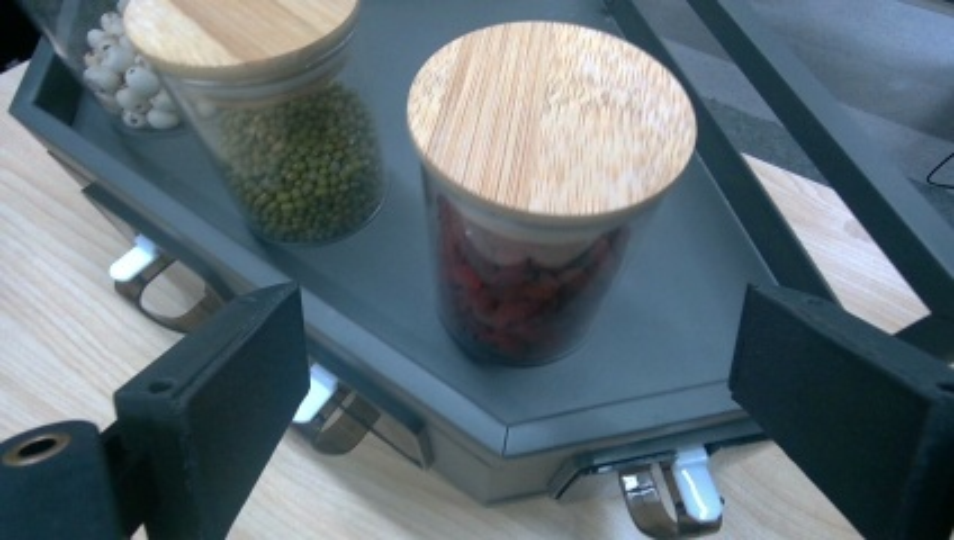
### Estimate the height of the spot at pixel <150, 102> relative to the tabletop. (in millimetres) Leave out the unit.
131

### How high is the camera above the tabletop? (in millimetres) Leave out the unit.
258

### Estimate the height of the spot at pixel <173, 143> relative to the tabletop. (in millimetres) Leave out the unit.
111

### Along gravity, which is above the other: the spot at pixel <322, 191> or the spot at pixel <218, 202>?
spot at pixel <322, 191>

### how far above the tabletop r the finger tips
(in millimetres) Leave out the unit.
161

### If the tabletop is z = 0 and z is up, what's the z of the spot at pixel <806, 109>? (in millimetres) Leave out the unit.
153

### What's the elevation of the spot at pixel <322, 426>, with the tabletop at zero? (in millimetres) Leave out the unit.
85

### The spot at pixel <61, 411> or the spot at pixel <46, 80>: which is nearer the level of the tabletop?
spot at pixel <61, 411>

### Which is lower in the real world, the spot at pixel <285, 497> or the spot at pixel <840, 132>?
spot at pixel <285, 497>

